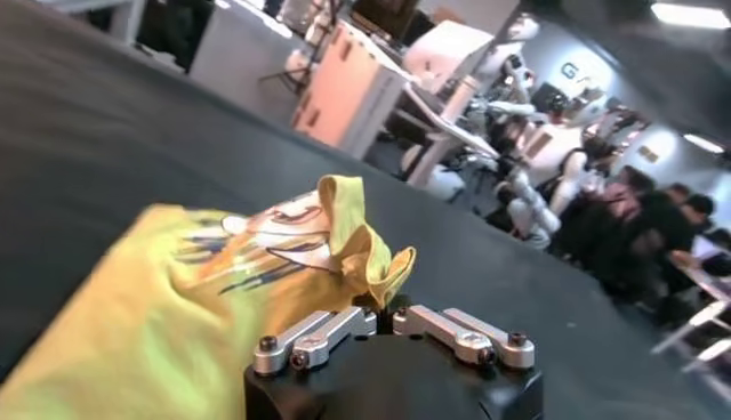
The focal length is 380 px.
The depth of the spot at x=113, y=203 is 300 mm.
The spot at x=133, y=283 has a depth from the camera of 221 mm.
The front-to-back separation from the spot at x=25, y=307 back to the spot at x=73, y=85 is 178 mm.
